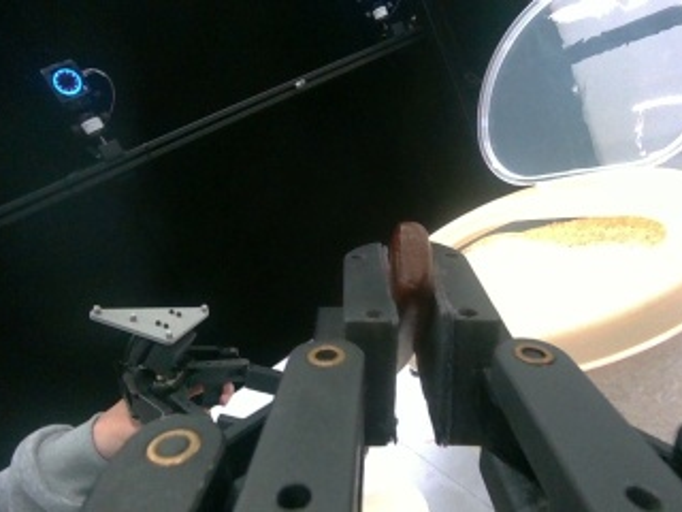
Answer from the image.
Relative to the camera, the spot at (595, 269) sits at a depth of 10.5 inches.
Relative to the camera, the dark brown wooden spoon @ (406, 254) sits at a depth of 3.8 inches.
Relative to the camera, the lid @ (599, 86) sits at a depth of 11.2 inches.
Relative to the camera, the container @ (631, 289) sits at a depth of 7.5 inches.
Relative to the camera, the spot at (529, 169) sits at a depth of 13.3 inches.
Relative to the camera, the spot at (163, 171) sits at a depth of 45.5 inches.
